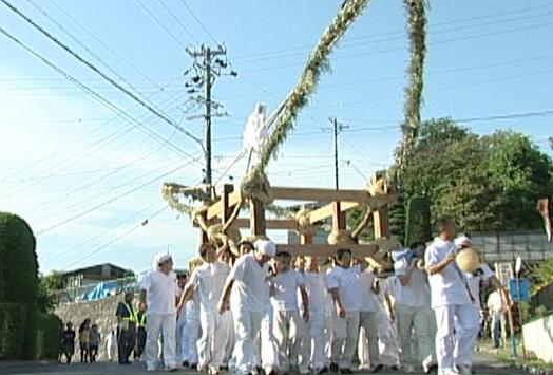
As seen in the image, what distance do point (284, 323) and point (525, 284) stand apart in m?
8.18

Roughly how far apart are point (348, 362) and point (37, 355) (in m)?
12.2

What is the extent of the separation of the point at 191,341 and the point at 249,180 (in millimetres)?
3137

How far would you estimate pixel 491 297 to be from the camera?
25.4 metres

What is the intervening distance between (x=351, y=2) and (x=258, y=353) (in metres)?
5.31

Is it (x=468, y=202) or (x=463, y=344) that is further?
(x=468, y=202)

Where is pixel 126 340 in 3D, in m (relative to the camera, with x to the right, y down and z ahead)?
(-3.58, 3.64, 20.76)

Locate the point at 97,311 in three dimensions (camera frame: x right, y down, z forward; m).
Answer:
(-8.11, 5.60, 39.55)

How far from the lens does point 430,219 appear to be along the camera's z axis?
4036 cm

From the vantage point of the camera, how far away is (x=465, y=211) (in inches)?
1840

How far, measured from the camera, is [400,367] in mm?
14169

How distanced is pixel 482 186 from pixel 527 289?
28.7 m

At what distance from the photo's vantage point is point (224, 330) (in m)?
13.5

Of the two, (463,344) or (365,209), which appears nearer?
(463,344)

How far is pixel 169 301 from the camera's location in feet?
47.5

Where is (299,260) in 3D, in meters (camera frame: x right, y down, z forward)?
(0.40, 1.29, 15.45)

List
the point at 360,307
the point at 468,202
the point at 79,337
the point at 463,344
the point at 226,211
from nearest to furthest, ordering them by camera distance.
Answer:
the point at 463,344
the point at 360,307
the point at 226,211
the point at 79,337
the point at 468,202

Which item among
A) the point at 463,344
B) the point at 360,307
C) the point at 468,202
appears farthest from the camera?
the point at 468,202

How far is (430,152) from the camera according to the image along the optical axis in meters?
56.5

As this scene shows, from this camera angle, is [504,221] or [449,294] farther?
[504,221]

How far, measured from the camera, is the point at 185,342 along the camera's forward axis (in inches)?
656

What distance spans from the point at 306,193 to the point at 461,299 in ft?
19.2

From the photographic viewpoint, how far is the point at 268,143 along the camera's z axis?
14630 mm
